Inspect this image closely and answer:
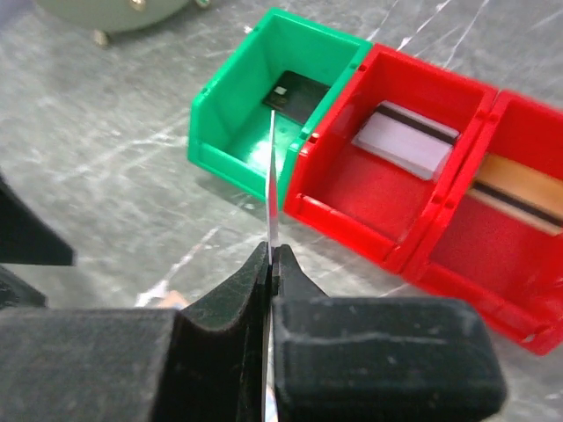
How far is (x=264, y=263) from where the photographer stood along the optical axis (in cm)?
11.8

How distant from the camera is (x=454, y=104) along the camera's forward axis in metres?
0.326

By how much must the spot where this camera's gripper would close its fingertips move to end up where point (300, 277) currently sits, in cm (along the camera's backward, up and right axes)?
(4.8, -0.3, 0.7)

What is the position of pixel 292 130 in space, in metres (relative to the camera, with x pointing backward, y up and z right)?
(-0.396, 0.089, 0.005)

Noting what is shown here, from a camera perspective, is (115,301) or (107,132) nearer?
(115,301)

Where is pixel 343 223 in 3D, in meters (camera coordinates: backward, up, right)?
(-0.303, -0.013, 0.048)

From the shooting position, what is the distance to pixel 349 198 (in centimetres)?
35.6

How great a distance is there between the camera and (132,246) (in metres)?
0.369

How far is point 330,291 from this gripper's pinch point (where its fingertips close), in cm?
19.3

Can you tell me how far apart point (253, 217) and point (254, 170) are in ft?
0.184

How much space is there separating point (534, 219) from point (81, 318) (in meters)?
0.383

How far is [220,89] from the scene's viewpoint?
344 millimetres

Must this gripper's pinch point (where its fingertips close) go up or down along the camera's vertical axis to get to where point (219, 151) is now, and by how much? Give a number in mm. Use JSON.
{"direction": "up", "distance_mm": 73}

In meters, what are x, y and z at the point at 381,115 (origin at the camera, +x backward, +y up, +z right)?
(-0.368, 0.099, 0.099)

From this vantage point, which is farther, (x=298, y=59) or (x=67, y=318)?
(x=298, y=59)

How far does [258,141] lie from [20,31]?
0.441 m

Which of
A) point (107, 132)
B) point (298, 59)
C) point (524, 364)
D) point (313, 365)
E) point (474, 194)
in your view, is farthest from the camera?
point (107, 132)

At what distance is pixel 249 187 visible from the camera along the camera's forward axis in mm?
340

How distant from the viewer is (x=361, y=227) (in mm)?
298

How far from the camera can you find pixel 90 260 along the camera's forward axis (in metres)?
0.369

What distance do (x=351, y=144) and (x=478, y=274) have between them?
179mm

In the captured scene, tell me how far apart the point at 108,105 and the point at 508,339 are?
51.3 cm

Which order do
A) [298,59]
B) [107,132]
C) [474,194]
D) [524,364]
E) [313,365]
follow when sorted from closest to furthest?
[313,365] < [524,364] < [474,194] < [298,59] < [107,132]

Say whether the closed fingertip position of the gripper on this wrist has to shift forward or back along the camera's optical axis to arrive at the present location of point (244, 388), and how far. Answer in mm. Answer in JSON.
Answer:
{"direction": "back", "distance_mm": 88}

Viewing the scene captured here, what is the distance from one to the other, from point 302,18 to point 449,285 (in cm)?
29.2

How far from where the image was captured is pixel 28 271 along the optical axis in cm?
37.4
